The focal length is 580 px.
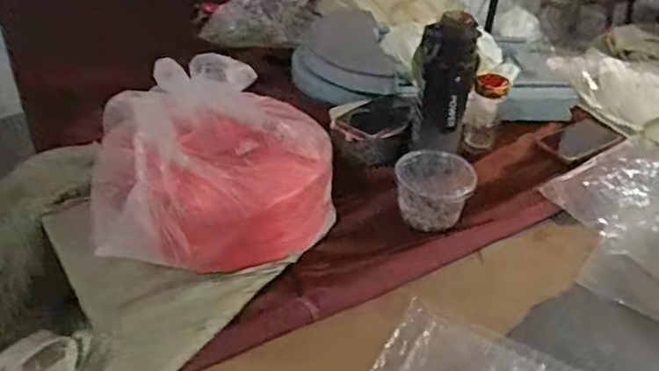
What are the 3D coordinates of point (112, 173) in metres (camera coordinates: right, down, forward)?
(-0.251, -0.014, 0.669)

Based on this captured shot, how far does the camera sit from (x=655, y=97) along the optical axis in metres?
1.227

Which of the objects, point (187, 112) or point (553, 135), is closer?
point (187, 112)

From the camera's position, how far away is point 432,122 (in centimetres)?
86.8

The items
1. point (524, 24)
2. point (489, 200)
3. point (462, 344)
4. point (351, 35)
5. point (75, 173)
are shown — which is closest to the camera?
point (462, 344)

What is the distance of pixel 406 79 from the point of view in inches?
39.58

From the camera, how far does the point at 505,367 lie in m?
0.644

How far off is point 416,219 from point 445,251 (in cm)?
7.2

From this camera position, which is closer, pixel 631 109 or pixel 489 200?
pixel 489 200

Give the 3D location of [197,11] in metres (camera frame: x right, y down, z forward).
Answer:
(-0.309, -0.405, 1.352)

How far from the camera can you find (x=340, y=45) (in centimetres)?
118.7

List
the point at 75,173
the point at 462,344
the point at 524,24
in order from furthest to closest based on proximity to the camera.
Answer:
the point at 524,24, the point at 75,173, the point at 462,344

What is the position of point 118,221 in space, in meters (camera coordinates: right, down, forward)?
(-0.244, 0.042, 0.669)

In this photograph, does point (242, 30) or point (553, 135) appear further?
point (242, 30)

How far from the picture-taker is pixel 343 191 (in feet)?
2.860

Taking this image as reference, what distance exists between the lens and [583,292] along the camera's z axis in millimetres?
747

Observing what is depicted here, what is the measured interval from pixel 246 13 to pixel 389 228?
645 millimetres

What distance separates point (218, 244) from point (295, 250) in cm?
10.5

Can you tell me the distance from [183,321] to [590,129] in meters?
0.778

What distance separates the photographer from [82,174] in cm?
83.4

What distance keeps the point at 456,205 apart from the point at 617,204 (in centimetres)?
26.9

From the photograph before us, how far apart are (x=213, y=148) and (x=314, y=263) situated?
0.196 m

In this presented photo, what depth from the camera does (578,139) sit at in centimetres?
100.7
